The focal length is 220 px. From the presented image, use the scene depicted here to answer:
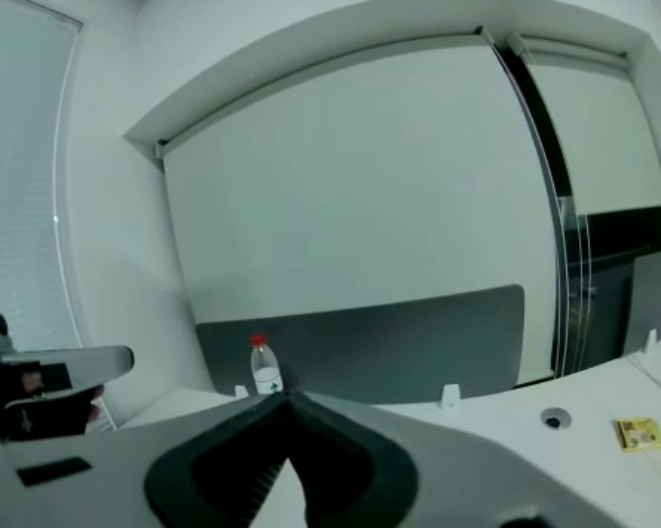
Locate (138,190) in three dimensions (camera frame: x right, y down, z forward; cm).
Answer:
(-73.5, -31.1, 67.4)

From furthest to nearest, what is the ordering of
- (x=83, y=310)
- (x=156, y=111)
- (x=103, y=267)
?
(x=156, y=111) > (x=103, y=267) > (x=83, y=310)

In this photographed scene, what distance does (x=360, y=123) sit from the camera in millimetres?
621

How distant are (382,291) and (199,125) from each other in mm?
904

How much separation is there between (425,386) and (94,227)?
1059mm

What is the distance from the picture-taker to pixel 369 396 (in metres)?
0.492

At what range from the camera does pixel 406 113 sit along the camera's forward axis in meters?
0.597

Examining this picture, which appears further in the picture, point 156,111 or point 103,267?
point 156,111

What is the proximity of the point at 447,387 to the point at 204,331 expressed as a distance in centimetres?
64.3

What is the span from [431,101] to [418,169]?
0.223m

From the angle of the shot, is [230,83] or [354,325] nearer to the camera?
[354,325]

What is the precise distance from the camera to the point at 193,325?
818 millimetres

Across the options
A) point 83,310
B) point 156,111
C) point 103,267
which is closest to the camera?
point 83,310

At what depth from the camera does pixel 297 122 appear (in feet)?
2.138

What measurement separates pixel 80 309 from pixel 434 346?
3.108 ft

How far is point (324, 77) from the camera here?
0.627 meters

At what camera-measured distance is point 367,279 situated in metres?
0.650

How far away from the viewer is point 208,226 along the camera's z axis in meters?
0.734

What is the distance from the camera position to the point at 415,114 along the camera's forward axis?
0.593m

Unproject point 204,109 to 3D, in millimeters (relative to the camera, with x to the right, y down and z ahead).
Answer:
(-453, -612, 690)

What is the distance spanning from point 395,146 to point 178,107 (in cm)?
77.1

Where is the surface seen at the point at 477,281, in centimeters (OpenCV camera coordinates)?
(41.5, 4.2, 59.8)

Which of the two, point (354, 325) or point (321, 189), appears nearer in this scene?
point (354, 325)
